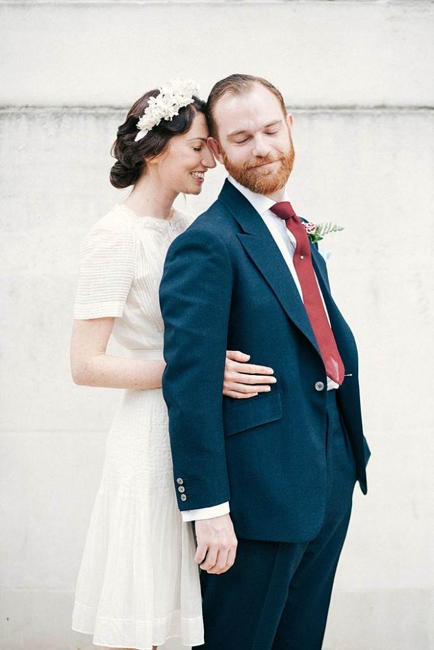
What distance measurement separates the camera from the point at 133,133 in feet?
7.09

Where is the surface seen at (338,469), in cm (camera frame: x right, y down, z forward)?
(33, 39, 199)

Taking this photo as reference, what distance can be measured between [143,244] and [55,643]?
85.1 inches

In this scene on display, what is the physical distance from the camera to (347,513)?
2082 millimetres

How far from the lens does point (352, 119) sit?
325 centimetres

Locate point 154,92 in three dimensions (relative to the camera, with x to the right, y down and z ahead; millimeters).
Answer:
(-178, -667, 2127)

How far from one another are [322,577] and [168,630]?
0.45 metres

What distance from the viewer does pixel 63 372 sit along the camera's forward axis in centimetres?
326

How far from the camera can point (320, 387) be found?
72.3 inches

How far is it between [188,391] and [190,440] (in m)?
0.12

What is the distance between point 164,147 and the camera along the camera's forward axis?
81.8 inches

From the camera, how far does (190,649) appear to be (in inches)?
132

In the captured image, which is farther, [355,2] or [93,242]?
[355,2]

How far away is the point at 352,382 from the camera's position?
2020 mm

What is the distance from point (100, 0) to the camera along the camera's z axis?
3217 millimetres

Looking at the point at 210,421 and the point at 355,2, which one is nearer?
the point at 210,421

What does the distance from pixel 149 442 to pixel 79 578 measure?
16.9 inches

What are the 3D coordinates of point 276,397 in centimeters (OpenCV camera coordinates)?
(14, 18, 179)

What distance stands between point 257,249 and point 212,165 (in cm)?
39

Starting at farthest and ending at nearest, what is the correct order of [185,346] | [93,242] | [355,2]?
[355,2]
[93,242]
[185,346]

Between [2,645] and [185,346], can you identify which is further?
[2,645]

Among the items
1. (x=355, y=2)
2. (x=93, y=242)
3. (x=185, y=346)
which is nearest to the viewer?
(x=185, y=346)

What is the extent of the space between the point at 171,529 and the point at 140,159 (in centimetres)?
104
